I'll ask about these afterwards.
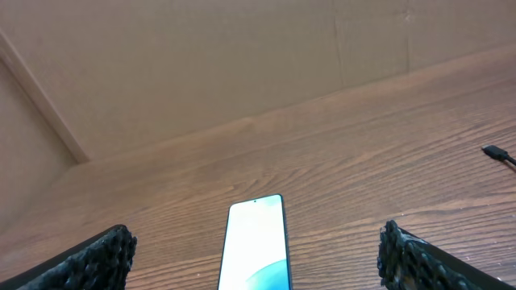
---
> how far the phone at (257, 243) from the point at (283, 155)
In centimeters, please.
18.0 centimeters.
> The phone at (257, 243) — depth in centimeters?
29.6 centimeters.
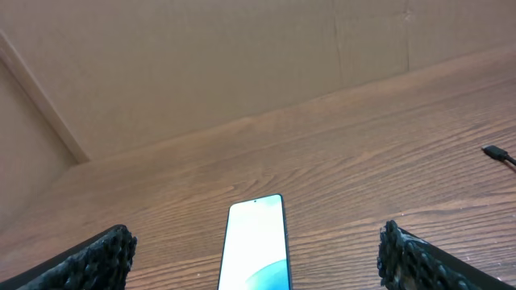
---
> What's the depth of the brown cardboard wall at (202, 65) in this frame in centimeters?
57.1 centimeters.
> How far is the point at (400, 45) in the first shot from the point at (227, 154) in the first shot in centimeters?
43.1 centimeters.
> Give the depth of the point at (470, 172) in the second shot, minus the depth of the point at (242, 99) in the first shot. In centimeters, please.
-31.1 centimeters.
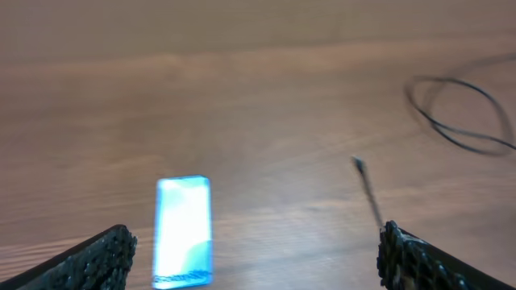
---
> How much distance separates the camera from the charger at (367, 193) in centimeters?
43.1 centimeters.
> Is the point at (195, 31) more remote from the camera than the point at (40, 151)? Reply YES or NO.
YES.
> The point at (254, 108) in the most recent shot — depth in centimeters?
50.9 centimeters.
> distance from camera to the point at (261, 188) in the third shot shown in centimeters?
42.7 centimeters.
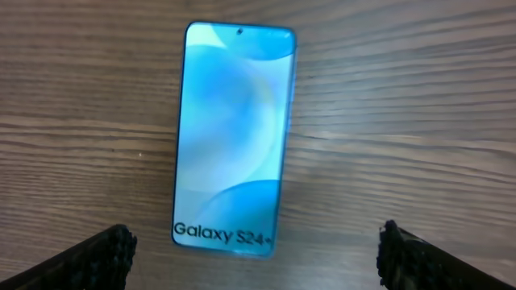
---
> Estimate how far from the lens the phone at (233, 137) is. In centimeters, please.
17.9 centimeters.
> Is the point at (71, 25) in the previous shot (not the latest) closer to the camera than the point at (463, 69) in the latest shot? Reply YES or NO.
NO.
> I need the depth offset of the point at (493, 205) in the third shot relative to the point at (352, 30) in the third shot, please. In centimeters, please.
-16.7 centimeters.
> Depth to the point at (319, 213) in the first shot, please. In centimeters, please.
31.3 centimeters.
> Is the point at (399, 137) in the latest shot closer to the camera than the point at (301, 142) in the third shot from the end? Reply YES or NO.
YES.
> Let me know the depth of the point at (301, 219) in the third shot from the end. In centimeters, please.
31.4 centimeters.
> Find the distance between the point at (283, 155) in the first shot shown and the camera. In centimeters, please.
44.3 centimeters.
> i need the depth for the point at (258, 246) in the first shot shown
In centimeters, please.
29.3 centimeters.
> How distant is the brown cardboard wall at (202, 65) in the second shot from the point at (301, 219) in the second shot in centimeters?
40.8 centimeters.
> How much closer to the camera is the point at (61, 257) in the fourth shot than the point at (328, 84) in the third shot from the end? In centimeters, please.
52.6 centimeters.
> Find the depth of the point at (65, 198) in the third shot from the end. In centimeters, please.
54.9 centimeters.
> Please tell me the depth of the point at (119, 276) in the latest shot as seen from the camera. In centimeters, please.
8.8 centimeters.
